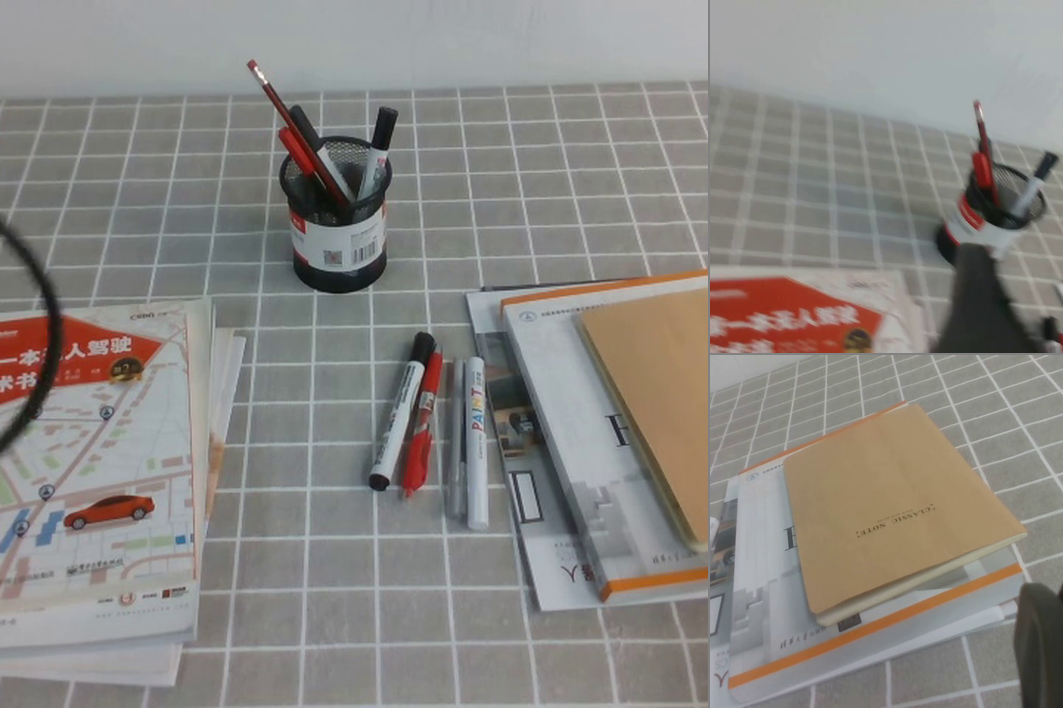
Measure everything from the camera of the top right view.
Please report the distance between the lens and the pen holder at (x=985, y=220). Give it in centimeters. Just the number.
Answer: 45.5
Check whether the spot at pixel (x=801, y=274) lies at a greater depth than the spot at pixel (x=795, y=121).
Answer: Nope
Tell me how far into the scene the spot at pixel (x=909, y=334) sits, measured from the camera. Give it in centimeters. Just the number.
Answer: 38.6
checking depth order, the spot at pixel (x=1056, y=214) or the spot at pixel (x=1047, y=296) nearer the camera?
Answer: spot at pixel (x=1047, y=296)
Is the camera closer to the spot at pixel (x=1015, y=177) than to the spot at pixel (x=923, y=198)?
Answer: Yep
